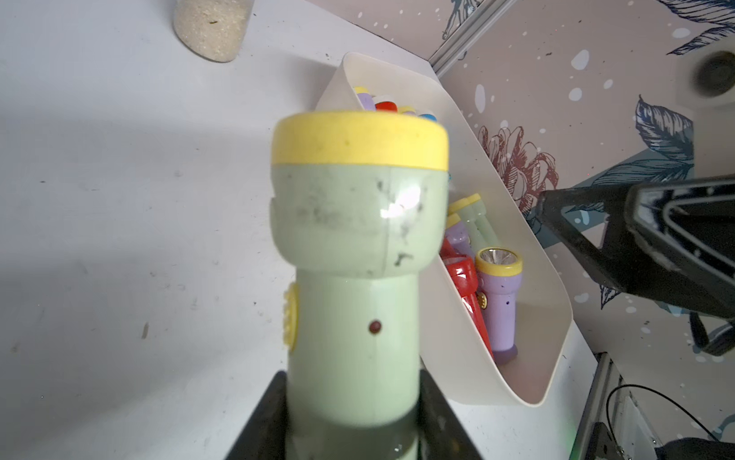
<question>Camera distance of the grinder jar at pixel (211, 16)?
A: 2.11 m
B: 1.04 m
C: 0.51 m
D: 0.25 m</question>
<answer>D</answer>
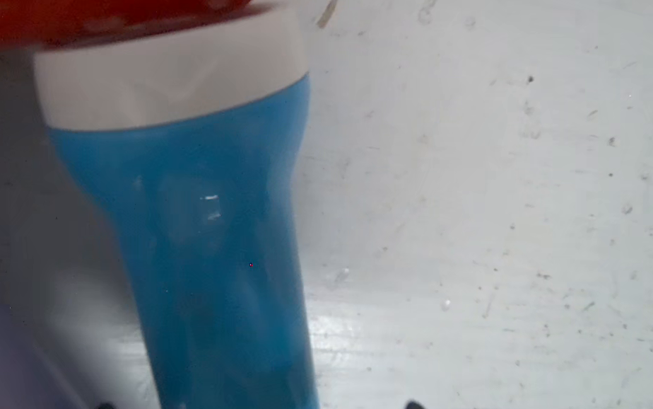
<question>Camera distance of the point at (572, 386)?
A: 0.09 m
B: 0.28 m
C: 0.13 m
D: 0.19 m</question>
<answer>D</answer>
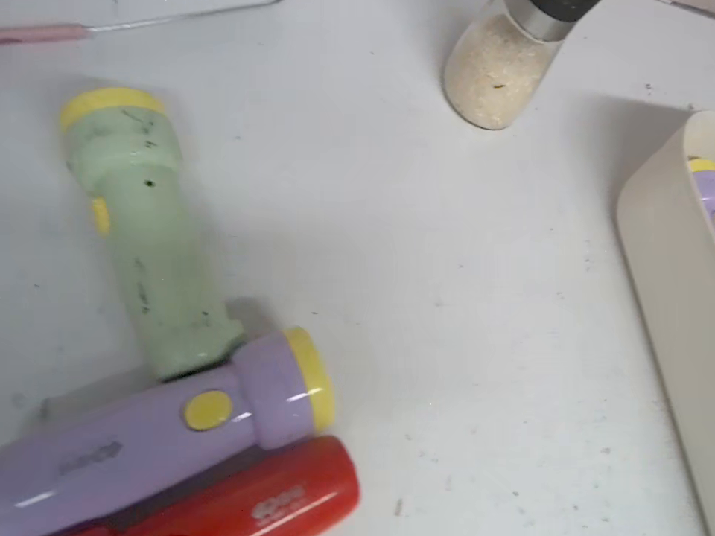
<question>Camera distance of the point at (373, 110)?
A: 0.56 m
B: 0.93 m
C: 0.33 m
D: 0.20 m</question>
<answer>C</answer>
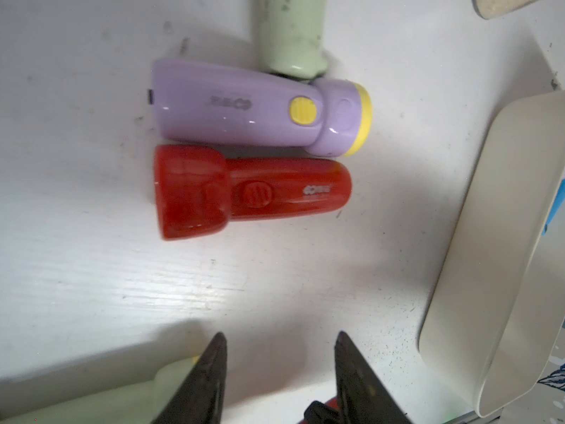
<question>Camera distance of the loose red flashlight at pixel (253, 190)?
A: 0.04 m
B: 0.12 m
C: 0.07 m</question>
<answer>B</answer>
